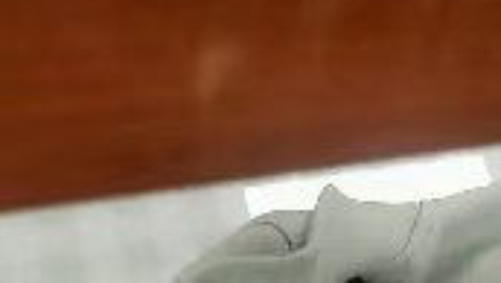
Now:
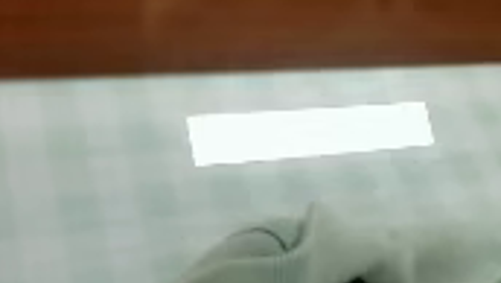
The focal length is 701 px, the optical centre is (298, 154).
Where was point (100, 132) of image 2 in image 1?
[177, 240]
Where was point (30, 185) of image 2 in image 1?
out of view
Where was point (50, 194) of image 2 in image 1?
out of view
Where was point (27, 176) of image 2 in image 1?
out of view
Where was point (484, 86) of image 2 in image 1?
out of view
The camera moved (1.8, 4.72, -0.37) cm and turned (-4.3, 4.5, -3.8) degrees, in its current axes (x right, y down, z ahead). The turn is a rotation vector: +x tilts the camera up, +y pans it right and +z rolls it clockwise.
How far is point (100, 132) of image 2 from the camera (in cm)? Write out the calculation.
In image 1: (177, 240)
Lens distortion: small
Without the rotation = (177, 240) rotated by (4.3, -4.5, 3.8) degrees = (117, 178)
Disparity in y = 178 − 132 = 46 px
Pixels from centre = 178 − 154 = 24 px
Depth = (focal length × move down − pixels from centre × move ahead) ÷ disparity = (701 × 4.72 − 24 × (-0.37)) ÷ 46 = (3308.72 − (-8.88)) ÷ 46 = 3317.6 ÷ 46 = 72.1 cm
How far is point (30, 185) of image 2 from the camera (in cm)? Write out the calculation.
In image 1: out of view, so can't triangulate
Estimated depth ≈ 67.1 cm
